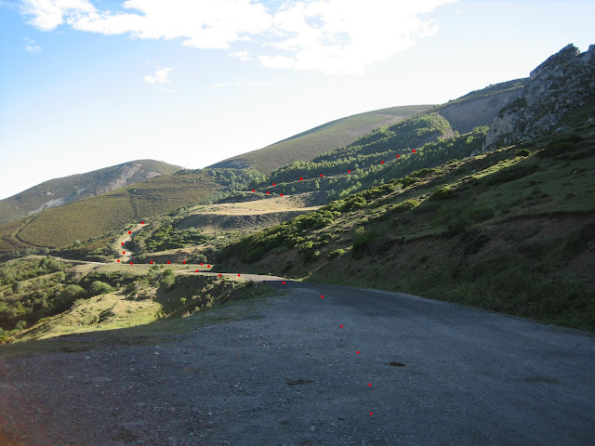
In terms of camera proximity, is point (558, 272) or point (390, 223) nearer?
point (558, 272)

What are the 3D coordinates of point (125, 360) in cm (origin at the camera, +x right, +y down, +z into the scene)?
(-370, 296, 830)

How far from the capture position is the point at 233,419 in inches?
229

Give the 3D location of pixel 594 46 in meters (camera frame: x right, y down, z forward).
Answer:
(53.16, -31.53, 69.31)

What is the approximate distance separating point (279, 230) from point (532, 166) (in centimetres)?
3186

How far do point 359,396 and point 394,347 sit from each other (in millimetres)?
3644

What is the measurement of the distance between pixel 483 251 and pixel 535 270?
4.18m

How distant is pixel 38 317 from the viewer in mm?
53469

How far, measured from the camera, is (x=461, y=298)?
16734mm

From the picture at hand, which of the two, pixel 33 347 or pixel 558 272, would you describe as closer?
pixel 33 347

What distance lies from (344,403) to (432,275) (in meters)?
15.5

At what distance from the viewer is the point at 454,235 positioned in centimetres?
2348

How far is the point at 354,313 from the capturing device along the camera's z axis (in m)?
15.4

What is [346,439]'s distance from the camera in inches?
209

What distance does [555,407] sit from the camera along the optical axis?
6203 mm

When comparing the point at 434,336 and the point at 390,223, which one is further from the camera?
the point at 390,223

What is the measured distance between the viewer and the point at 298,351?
9898 mm

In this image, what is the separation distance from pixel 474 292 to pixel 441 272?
3.78m

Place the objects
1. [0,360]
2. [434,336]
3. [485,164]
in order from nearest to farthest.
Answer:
[0,360], [434,336], [485,164]

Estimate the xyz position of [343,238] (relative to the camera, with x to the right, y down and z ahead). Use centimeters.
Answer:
(447, 149, 3766)

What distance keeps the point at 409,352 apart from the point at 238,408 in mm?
5085

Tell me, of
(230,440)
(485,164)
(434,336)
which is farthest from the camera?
(485,164)

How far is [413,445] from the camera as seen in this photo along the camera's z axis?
515 cm
